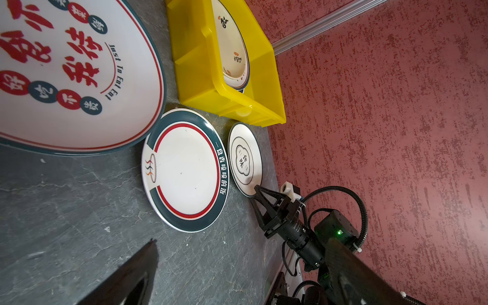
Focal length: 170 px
Vertical direction in the photo, the yellow plastic bin at (256, 107) to the white plate at (185, 166): down.
On the horizontal axis of the image, the yellow plastic bin at (256, 107) is positioned relative to the gripper on the right.
To align with the gripper, the white plate at (185, 166) must be shifted in the image frame to the right.
